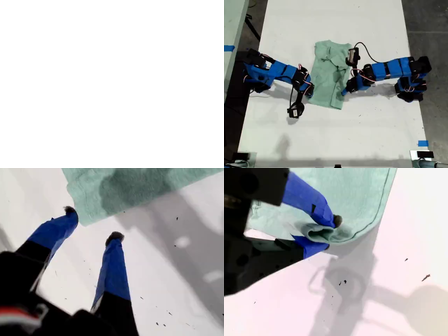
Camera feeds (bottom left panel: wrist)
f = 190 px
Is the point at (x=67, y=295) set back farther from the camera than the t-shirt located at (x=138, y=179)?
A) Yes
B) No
A
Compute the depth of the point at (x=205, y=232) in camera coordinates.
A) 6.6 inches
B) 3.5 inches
A
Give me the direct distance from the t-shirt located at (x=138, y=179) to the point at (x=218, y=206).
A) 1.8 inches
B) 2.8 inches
B
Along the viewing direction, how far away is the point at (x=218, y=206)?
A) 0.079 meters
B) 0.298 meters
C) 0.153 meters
C
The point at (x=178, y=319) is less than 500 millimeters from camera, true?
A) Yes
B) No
A
